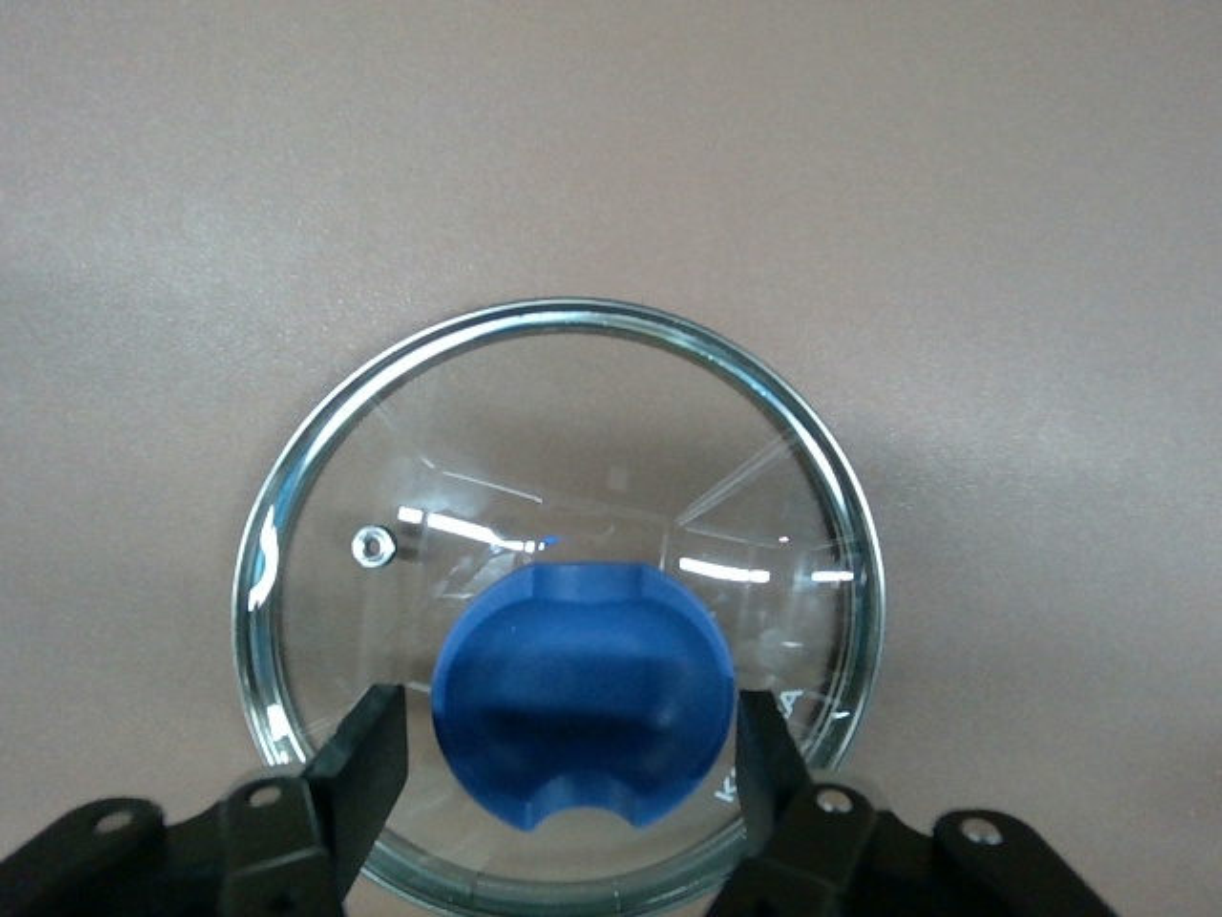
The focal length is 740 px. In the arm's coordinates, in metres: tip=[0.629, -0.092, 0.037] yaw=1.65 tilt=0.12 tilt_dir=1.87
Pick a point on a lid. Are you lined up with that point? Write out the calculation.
Lid: at (541, 447)
Going straight down, the gripper lands at: (570, 746)
Offset right in the image: about -0.004 m
Offset up in the image: about 0.065 m
Image right, in the arm's axes = (cos(yaw), sin(yaw)) = (cos(1.65), sin(1.65)) = (-0.079, 0.997)
Image up, in the arm's axes = (-sin(yaw), cos(yaw)) = (-0.997, -0.079)
Move = offset right * image right + offset up * image up = -0.004 * (-0.079, 0.997) + 0.065 * (-0.997, -0.079) = (-0.064, -0.009) m
New position = tip + move = (0.629, -0.092) + (-0.064, -0.009) = (0.565, -0.101) m
Distance to move = sqrt((-0.064)^2 + (-0.009)^2) = 0.065 m
Lined up (within 0.02 m)? 0.065 >= 0.02, so no
